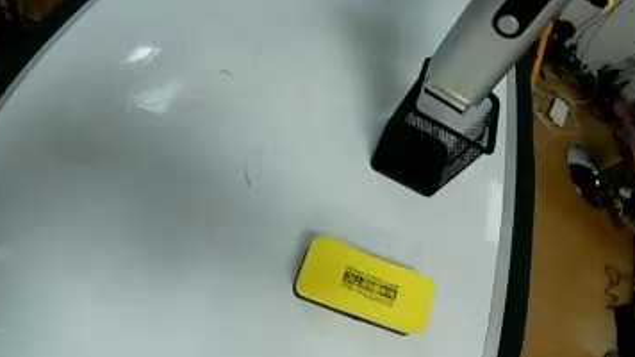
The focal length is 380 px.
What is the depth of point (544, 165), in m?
1.672
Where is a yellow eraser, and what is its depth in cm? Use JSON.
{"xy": [341, 279], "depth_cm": 29.3}
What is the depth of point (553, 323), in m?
1.369
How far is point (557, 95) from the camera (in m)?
1.961
